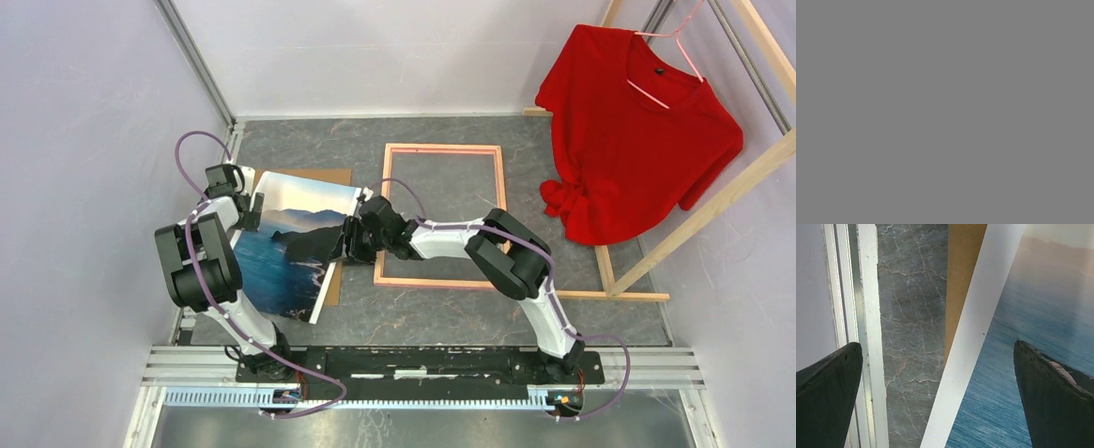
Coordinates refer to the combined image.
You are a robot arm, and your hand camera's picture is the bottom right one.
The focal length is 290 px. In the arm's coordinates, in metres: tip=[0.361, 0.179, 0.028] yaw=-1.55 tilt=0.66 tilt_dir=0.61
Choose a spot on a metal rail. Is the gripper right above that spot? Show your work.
Metal rail: pixel (855, 252)
Going straight down, the gripper lands at: (951, 333)
Error right in the picture ≈ -0.072 m
Error up in the picture ≈ 0.042 m
Picture right, in the arm's axes = (cos(yaw), sin(yaw)) = (cos(-1.55), sin(-1.55)) = (0.021, -1.000)
Picture up, in the arm's axes = (-sin(yaw), cos(yaw)) = (1.000, 0.021)
Move = error right * picture right + error up * picture up = -0.072 * (0.021, -1.000) + 0.042 * (1.000, 0.021) = (0.040, 0.073) m
Goal = tip + move = (0.361, 0.179) + (0.040, 0.073) = (0.401, 0.252) m
Length of the move = sqrt(0.040^2 + 0.073^2) = 0.083 m
Lined up (within 0.02 m)? 0.083 >= 0.02, so no
